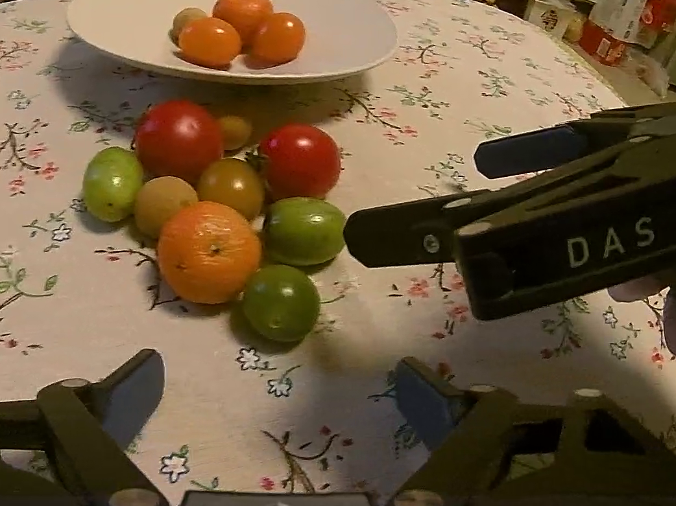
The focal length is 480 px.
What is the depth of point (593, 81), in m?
0.39
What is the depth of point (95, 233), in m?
0.19
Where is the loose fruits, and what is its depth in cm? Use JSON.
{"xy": [222, 209], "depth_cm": 17.2}
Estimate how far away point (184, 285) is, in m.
0.17
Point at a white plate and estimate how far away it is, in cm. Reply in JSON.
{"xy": [345, 21], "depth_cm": 30.8}
